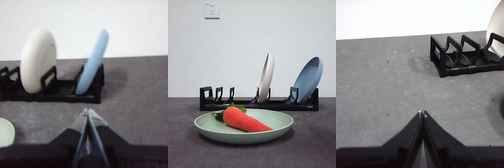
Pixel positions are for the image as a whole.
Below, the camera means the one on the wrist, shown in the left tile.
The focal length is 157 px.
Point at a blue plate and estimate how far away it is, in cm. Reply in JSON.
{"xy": [94, 63], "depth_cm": 35.9}
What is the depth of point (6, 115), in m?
0.428
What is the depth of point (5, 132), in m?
0.361
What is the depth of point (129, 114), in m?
0.382
